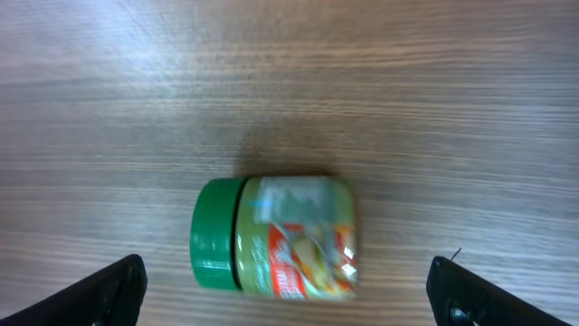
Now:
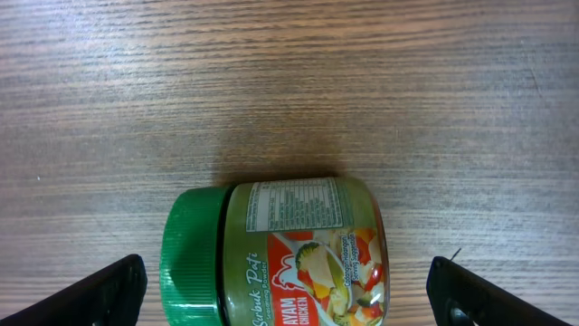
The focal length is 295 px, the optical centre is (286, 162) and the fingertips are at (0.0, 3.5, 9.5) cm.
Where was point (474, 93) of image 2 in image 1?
[451, 105]
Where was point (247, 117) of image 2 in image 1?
[263, 115]
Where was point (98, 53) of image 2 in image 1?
[154, 61]
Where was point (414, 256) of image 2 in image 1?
[399, 244]
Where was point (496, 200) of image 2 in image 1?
[471, 198]
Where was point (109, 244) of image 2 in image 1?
[145, 215]
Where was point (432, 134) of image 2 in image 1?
[414, 137]
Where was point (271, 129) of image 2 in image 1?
[282, 126]
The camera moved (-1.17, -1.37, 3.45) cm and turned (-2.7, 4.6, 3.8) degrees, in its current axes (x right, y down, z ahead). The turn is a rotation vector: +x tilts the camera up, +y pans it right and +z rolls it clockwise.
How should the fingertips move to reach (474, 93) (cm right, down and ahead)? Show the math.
In image 1: (451, 105)
Lens distortion: small
Without the rotation = (451, 105) rotated by (2.7, -4.6, -3.8) degrees = (418, 83)
Parallax in x = 418 - 474 = -56 px
Pixels from centre = 418 - 286 = 132 px
Depth = (focal length × move right - pixels from centre × move ahead) / parallax = (295 × (-1.17) - 132 × 3.45) / (-56) = (-345.15 - 455.4) / (-56) = -800.55 / (-56) = 14.3 cm
Right of the camera = (x - centre x) × depth / focal length = (474 - 286) × 14.3 / 295 = 9.1 cm
Down from the camera = (y - centre y) × depth / focal length = (93 - 162) × 14.3 / 295 = -3.3 cm
Offset = (right, down, depth) - fingertips = (9.1, -3.3, 14.3) - (0.0, 3.5, 9.5) = (9.1, -6.8, 4.8) cm
If I closed now, would that point be between the fingertips? no
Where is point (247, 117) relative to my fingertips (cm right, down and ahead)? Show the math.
In image 1: (263, 115)
Lens distortion: small
Without the rotation = (263, 115) rotated by (2.7, -4.6, -3.8) degrees = (235, 103)
Parallax in y = 103 - 117 = -14 px
Pixels from centre = 103 - 162 = -59 px
Depth = (focal length × move down - pixels from centre × move ahead) / parallax = (295 × (-1.37) - (-59) × 3.45) / (-14) = (-404.15 - (-203.55)) / (-14) = -200.6 / (-14) = 14.3 cm
Right of the camera = (x - centre x) × depth / focal length = (247 - 286) × 14.3 / 295 = -1.9 cm
Down from the camera = (y - centre y) × depth / focal length = (117 - 162) × 14.3 / 295 = -2.2 cm
Offset = (right, down, depth) - fingertips = (-1.9, -2.2, 14.3) - (0.0, 3.5, 9.5) = (-1.9, -5.7, 4.8) cm
If I closed now, would that point be between the fingertips? no
